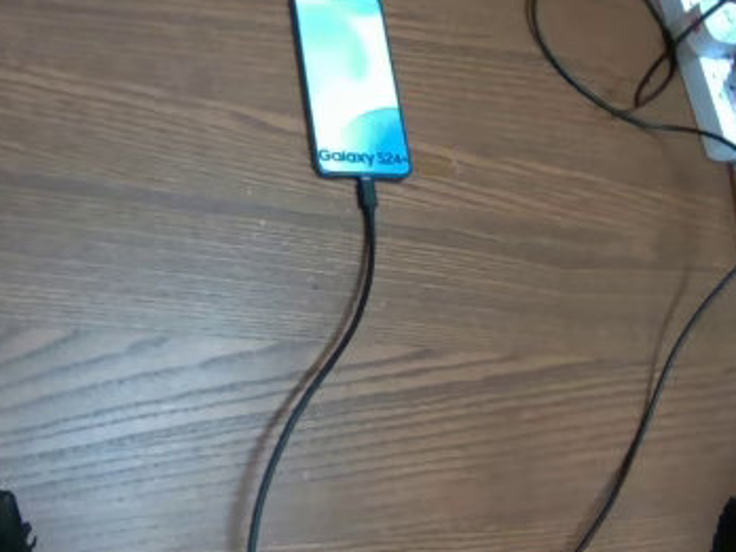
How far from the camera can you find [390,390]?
1.488 ft

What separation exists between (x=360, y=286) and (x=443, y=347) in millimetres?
73

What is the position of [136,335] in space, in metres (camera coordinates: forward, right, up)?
(0.395, -0.134, -0.034)

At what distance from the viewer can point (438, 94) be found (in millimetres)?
553

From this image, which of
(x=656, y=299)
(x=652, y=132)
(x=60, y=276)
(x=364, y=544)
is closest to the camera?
(x=60, y=276)

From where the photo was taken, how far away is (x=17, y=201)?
389mm

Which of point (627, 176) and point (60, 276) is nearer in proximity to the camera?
point (60, 276)

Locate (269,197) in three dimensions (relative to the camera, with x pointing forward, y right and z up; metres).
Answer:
(0.459, -0.066, 0.052)

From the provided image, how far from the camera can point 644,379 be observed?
1.821ft

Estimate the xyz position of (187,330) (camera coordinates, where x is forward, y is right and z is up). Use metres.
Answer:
(0.408, -0.108, -0.033)

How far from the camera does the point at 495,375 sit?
1.619 feet

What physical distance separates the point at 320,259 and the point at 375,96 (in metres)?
0.14

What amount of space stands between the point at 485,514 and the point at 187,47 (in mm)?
373

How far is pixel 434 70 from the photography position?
55.8 cm

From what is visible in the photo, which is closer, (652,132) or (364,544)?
(364,544)

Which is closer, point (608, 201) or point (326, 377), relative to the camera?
point (326, 377)

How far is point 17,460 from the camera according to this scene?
34.9 centimetres

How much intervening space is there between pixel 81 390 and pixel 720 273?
55.3 cm

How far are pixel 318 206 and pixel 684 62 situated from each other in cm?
45.2

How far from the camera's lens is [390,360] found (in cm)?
46.0

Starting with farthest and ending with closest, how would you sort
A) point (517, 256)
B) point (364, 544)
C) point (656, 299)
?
point (656, 299) → point (517, 256) → point (364, 544)

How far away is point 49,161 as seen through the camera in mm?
404

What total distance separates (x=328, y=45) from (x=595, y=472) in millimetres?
371
